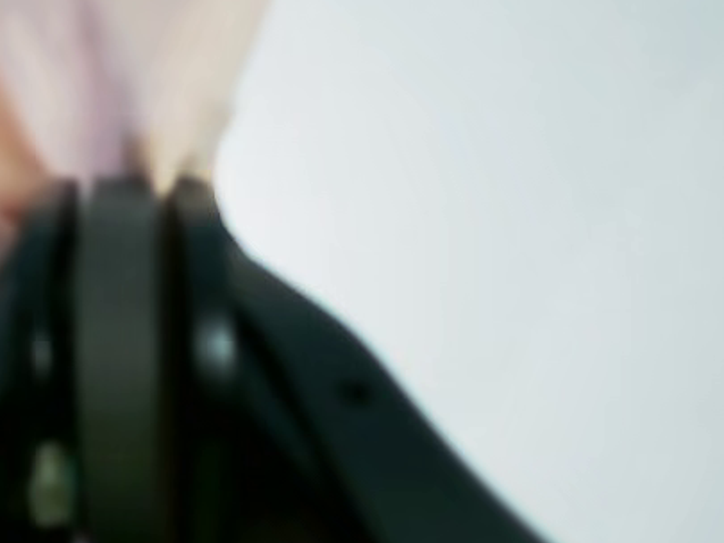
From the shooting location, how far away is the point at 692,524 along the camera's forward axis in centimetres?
28.2

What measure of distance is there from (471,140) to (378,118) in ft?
0.082

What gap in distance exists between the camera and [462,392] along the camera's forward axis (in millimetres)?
254

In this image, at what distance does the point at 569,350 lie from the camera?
0.870ft

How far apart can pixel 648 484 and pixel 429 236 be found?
90 millimetres

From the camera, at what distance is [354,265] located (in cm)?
24.2

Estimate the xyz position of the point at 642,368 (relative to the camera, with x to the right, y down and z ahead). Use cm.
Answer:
(7.0, 2.6, 27.4)

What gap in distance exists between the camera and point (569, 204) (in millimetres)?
264

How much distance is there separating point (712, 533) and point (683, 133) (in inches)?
4.20

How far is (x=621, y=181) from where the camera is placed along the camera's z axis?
270 millimetres

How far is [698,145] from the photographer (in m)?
0.279

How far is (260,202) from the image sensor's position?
231 millimetres

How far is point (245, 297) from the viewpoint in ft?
0.321

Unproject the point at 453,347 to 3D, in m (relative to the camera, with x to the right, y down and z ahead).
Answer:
(0.021, 0.019, 0.252)

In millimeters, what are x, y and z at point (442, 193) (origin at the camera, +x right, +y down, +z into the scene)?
(18, -19, 250)
